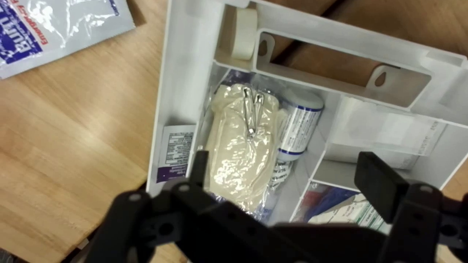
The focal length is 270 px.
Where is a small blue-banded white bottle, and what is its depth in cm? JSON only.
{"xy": [304, 103], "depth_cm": 19.2}
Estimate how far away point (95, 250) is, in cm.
8.0
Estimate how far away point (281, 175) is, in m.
0.22
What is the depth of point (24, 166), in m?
0.28
